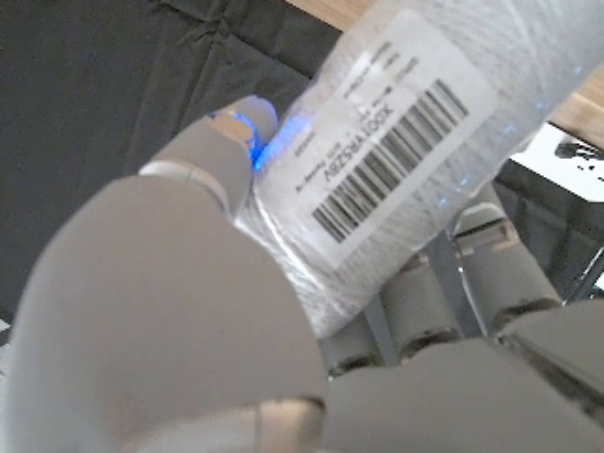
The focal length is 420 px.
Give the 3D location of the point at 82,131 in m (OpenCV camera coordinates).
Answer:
(-0.472, -0.186, 0.853)

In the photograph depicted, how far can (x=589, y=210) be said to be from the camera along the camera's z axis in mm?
779

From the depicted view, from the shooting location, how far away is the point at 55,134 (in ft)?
2.83

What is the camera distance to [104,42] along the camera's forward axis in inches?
32.26

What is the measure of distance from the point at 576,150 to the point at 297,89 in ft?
1.42

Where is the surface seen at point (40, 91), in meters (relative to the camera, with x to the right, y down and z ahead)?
(-0.564, -0.266, 0.854)

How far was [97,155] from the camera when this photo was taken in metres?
0.86

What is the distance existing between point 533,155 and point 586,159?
0.06 m

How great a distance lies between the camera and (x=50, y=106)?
0.86 metres

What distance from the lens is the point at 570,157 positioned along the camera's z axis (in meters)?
0.63

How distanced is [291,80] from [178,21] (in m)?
0.24

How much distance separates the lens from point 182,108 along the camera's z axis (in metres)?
0.82

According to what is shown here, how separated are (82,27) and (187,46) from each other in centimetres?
23.0

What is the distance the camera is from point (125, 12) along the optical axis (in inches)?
31.65

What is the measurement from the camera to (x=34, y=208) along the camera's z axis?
2.941ft

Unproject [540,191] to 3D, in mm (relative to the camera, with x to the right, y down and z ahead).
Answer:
(398, -50, 781)

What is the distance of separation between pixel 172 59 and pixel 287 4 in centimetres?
23.4

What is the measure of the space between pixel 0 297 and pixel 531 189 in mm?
1167
